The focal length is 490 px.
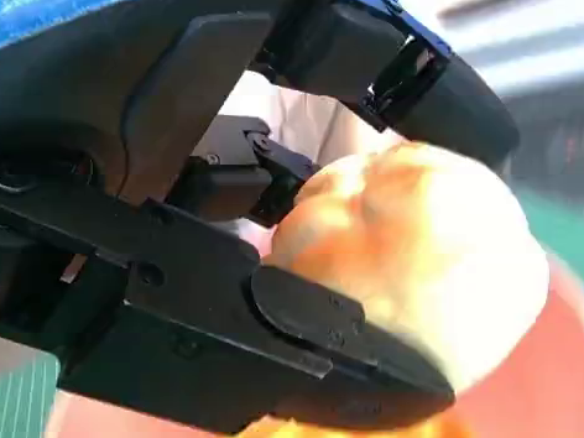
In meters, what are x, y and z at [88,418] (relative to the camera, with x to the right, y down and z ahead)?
(-0.077, 0.076, 0.178)

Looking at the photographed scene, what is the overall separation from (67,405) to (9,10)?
0.156 m

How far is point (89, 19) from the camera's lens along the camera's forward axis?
0.211 ft

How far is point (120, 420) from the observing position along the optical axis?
0.188 meters

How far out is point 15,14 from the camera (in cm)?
6.0

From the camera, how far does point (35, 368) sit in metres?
0.382

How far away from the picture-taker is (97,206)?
0.076 meters

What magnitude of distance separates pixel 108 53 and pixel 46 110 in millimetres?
12

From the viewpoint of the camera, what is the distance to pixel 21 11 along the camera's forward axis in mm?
61

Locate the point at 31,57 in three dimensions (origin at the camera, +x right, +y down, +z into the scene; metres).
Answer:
(-0.035, -0.022, 0.062)

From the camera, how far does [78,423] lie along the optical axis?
17.3 centimetres

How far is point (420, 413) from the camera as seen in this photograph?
0.103 m

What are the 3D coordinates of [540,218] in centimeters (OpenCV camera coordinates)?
(19.1, -0.1, 38.7)

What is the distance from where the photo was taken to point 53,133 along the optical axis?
0.072 meters
